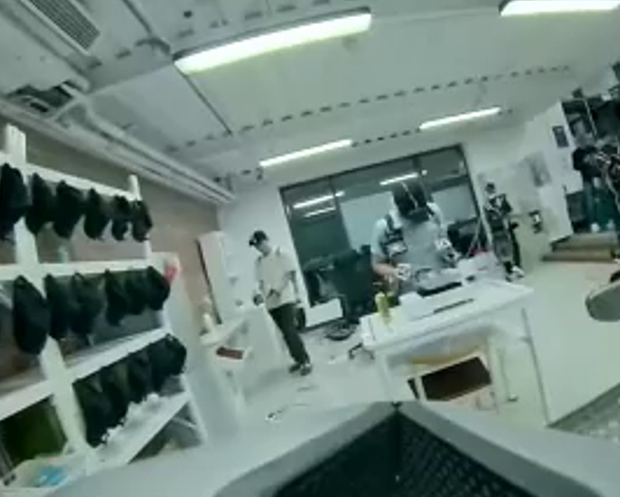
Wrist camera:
From the viewpoint of this photo, point 78,206 is one hundred fifty-four centimetres away.
The distance from the camera to point 562,393 is one hundred sixty-four centimetres.
Point 453,206 lies at roughly four hundred sixty-four centimetres from the camera.
Of point 101,201 and point 166,241, the one sitting further away is point 166,241.
Measured from the camera, point 520,470 is six centimetres away.
Point 502,64 appears at a camera distance of three hundred thirty-five centimetres.
Going straight from point 520,470 to point 78,206 covers one hundred eighty-seven centimetres.
